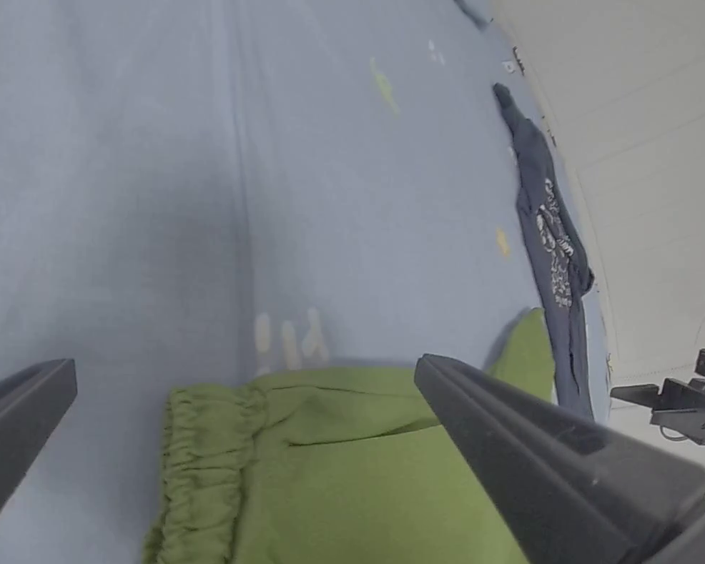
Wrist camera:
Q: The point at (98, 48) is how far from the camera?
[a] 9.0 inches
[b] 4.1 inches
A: b
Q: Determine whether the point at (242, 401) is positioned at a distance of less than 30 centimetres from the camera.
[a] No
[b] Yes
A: b
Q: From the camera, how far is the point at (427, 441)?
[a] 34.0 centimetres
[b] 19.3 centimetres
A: b
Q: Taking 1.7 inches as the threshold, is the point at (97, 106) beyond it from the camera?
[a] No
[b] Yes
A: b
